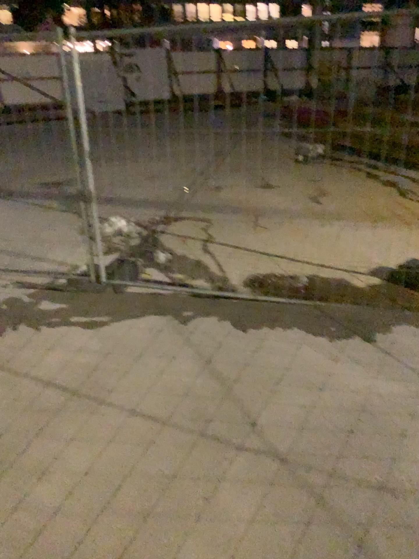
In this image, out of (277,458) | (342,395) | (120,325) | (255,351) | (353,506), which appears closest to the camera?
(353,506)

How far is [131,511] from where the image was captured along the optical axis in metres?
1.72

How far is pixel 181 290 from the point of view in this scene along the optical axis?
3723 millimetres

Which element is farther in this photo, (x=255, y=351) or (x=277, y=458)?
(x=255, y=351)

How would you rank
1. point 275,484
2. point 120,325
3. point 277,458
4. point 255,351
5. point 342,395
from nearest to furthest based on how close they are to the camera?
point 275,484
point 277,458
point 342,395
point 255,351
point 120,325

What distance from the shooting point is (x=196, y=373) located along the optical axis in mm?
2541

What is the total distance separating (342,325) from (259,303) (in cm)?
63

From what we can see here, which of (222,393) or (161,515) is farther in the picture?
(222,393)

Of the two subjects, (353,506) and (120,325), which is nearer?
(353,506)

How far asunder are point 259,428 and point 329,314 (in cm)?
123

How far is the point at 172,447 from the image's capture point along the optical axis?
2018mm

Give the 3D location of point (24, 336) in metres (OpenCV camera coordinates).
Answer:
(-1.25, 0.42, 3.14)

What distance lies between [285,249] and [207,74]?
6.77ft

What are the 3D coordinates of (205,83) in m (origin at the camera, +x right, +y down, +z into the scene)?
(-0.02, -1.21, 2.95)

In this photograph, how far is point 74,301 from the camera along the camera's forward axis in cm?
363

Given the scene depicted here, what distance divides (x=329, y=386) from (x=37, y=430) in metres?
1.44

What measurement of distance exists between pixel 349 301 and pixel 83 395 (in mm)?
2106

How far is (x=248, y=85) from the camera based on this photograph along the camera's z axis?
9.39ft

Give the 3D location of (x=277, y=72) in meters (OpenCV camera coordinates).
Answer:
(0.41, -1.20, 2.78)

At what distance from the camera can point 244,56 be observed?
278 centimetres

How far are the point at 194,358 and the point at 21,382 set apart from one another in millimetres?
973

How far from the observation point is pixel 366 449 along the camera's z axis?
1.94 meters

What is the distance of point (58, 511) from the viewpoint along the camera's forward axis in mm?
1748
